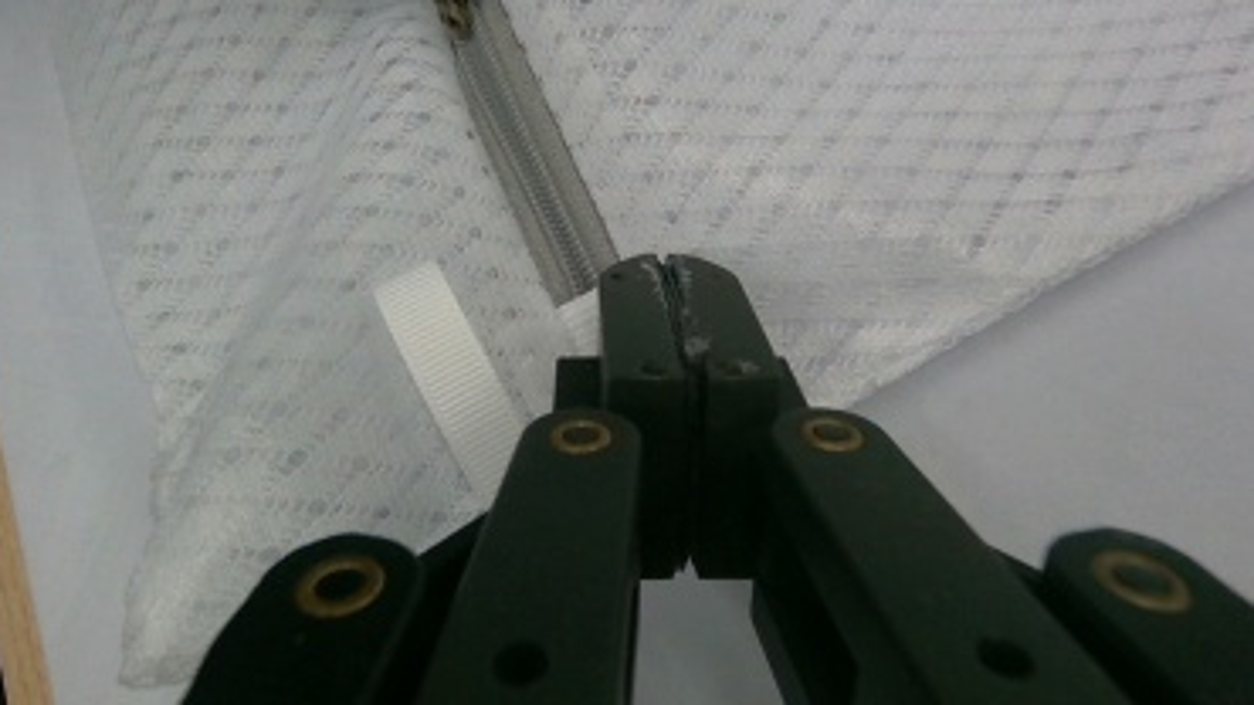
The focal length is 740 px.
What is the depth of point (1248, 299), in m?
0.102
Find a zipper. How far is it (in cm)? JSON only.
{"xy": [554, 205], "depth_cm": 11.2}
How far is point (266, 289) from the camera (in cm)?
12.8
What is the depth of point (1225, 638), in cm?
5.0
